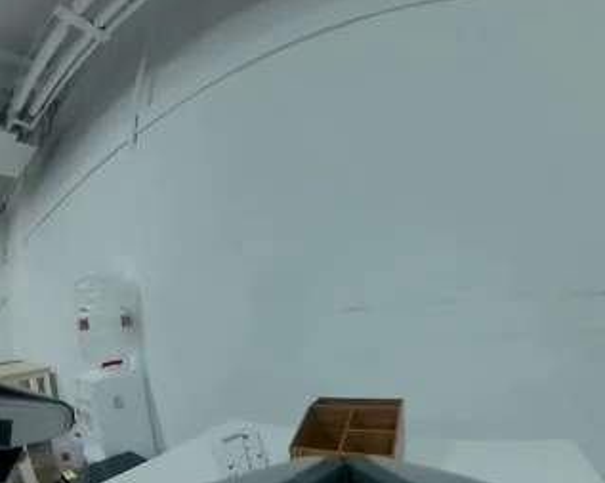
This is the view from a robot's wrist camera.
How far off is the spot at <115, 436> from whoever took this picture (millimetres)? ~1023 mm.
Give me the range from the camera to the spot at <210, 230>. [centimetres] ~115.7 cm.
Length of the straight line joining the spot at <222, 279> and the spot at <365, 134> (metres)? ~0.715 m.
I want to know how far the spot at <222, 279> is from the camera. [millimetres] ~1086 mm.
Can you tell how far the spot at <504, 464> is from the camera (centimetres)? ~33.8 cm.
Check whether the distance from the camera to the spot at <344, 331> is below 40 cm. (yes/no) No.
